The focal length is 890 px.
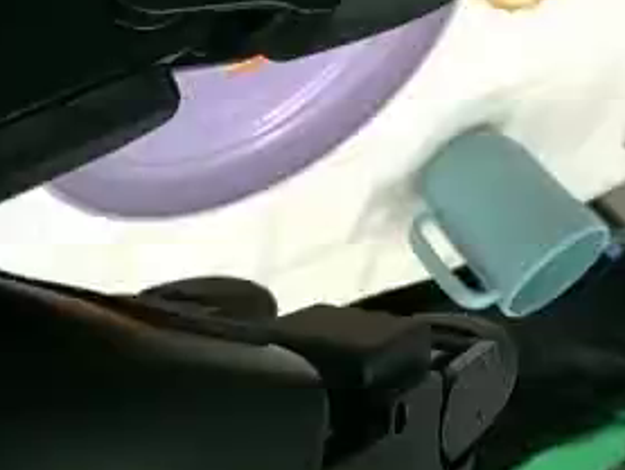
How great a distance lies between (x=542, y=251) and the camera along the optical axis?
0.49m

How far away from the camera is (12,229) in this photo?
0.36 m

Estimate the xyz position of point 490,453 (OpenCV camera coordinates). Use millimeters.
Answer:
(183, 222, 913)

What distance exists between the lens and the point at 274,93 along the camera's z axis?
0.38 m

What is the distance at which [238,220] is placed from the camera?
0.46m

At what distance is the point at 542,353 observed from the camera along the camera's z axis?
97.6 centimetres

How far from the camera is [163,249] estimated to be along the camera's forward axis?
17.24 inches

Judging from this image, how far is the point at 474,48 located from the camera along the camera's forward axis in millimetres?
463

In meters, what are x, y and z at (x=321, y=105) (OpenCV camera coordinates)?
(0.004, -0.059, 0.401)

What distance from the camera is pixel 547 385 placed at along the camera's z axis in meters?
0.96

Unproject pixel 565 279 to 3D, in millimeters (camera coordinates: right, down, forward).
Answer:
(155, 27, 541)

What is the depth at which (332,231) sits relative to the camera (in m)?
0.52
